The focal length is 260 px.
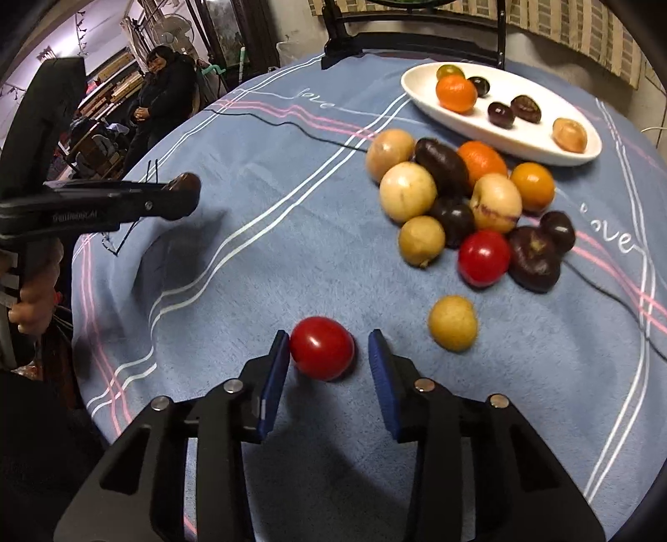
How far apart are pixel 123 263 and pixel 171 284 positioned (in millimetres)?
127

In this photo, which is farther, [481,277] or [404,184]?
[404,184]

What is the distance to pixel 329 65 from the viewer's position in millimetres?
395

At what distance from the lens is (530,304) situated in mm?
117

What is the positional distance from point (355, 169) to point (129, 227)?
28.9cm

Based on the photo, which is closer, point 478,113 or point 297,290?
point 297,290

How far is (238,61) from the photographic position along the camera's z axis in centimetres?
114.8

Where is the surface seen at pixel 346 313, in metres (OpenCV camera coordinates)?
(0.009, 0.023, 0.142)

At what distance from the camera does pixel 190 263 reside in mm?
186

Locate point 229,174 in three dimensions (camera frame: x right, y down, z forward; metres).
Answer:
(-0.107, -0.103, 0.242)

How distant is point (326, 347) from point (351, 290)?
0.05m

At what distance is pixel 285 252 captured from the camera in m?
0.17

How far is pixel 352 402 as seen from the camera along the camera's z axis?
11.4cm

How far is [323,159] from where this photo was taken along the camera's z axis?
22.3cm

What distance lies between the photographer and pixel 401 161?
16.2 centimetres

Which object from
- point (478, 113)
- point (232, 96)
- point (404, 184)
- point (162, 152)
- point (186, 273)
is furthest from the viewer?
point (232, 96)

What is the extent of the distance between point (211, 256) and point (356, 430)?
0.16 meters
